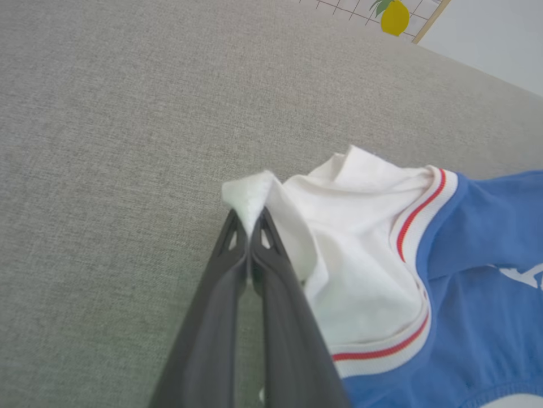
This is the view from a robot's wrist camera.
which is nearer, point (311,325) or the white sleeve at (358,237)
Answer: Point (311,325)
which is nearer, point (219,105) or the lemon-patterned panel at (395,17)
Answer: Point (219,105)
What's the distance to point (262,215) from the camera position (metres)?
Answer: 0.092 metres
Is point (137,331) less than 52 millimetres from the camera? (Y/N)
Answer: N
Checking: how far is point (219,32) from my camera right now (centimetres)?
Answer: 22.1 centimetres
